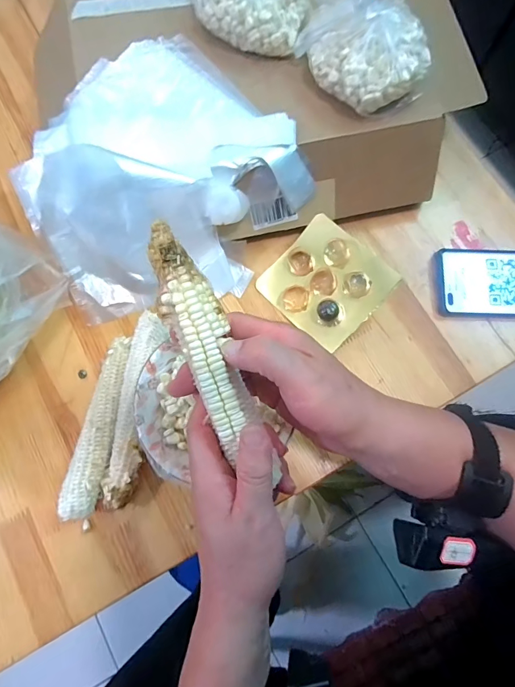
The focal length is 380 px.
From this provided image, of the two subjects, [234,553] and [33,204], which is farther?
[33,204]

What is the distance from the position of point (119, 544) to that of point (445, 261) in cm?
45.4

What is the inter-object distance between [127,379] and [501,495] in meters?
0.327

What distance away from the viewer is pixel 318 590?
845mm

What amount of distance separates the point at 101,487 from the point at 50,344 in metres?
0.170

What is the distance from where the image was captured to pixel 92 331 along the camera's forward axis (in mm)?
426

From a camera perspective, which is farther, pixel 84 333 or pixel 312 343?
pixel 84 333

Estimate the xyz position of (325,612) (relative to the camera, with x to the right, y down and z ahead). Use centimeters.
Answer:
(14.7, 58.0, 82.9)

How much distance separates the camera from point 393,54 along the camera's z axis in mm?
344

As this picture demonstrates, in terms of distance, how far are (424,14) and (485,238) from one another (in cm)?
25.2

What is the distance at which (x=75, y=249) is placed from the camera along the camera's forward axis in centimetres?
39.6

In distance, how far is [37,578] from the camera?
0.383m

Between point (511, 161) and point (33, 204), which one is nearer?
point (33, 204)

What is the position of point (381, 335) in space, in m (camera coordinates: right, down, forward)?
(0.137, -0.008, 0.423)

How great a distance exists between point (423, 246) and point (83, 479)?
0.440 m

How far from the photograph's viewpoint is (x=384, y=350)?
420 millimetres

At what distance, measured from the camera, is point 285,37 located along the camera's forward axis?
0.375 m

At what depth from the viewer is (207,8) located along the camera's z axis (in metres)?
0.373

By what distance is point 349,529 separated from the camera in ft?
2.837

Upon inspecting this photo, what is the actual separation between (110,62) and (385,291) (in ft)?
1.197

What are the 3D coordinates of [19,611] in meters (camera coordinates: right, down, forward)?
(-0.232, 0.260, 0.374)

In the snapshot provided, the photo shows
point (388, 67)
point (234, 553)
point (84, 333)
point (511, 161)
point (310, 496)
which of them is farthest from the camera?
point (511, 161)

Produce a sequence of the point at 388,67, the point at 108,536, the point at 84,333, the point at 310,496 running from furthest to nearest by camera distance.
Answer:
the point at 310,496, the point at 84,333, the point at 108,536, the point at 388,67
